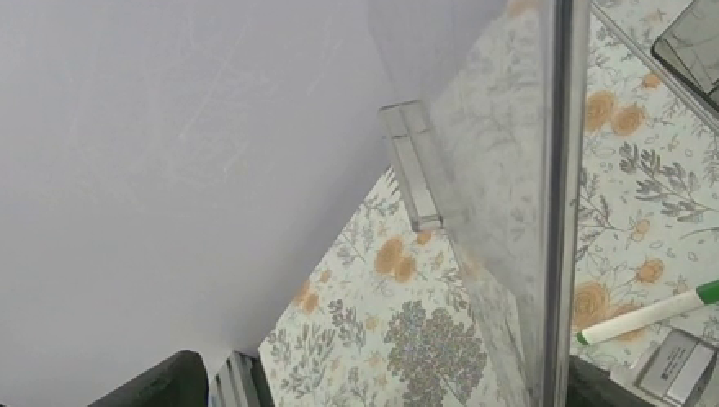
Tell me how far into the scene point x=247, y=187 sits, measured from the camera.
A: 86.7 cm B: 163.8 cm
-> A
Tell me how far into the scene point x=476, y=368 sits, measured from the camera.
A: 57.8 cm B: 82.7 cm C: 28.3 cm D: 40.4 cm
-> A
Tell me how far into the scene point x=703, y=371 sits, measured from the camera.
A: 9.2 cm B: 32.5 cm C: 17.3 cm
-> B
